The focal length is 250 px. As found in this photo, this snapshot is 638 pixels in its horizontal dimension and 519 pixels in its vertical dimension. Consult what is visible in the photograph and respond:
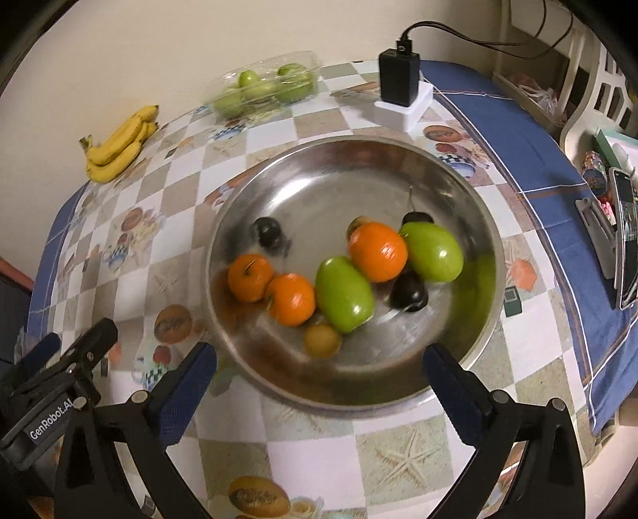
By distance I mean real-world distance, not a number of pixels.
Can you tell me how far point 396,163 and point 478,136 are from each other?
0.157 meters

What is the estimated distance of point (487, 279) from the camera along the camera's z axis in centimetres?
14.7

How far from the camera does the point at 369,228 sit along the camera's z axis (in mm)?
153

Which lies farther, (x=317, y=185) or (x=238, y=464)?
(x=317, y=185)

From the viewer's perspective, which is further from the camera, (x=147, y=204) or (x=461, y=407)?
(x=147, y=204)

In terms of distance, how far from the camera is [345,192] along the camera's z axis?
8.75 inches

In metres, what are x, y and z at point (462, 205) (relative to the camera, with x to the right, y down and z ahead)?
(0.121, -0.058, 0.174)

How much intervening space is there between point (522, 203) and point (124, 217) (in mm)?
535

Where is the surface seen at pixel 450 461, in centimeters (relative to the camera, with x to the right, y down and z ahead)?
(9.7, 13.7, 12.0)

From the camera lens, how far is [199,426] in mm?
163

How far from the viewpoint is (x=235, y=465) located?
0.475 feet

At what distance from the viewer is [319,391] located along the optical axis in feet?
0.477

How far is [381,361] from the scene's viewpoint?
0.164 meters

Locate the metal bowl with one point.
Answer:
(278,184)

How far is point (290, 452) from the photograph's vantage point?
0.479 ft

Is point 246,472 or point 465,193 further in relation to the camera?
point 465,193

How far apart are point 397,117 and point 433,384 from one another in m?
0.277

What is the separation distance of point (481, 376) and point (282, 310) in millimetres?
157
